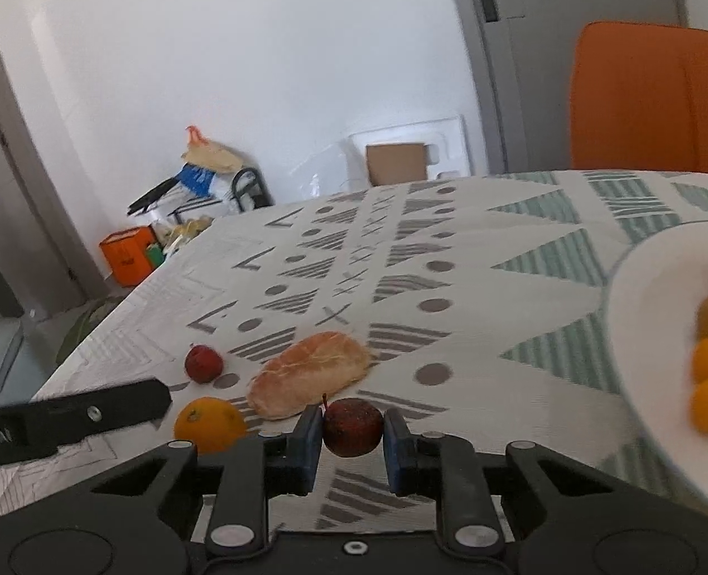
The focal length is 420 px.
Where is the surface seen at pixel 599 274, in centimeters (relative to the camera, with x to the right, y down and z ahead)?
(15.1, -1.1, 22.6)

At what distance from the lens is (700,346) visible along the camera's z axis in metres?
0.135

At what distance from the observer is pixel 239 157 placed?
1729mm

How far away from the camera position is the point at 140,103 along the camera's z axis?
1.770 m

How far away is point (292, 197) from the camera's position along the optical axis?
73.62 inches

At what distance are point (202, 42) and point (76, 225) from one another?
1.449 m

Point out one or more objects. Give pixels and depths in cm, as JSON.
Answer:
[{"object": "dark red apple", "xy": [352, 426], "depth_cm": 12.2}, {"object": "white plate", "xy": [640, 305], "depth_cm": 16.2}]

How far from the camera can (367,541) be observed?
5.4 centimetres

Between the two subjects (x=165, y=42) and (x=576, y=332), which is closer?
(x=576, y=332)

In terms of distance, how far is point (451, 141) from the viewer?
1500 millimetres

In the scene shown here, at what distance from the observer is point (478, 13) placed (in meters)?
1.191

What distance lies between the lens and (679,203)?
0.266 metres

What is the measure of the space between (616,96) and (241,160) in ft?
5.087

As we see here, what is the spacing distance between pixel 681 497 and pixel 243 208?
70.67 inches

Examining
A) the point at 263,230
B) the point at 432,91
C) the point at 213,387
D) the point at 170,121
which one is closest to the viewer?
the point at 213,387

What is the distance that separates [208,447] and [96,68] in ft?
7.742

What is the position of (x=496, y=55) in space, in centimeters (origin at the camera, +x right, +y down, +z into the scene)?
(50.3, -83.9, 126.6)

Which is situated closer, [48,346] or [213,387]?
[213,387]
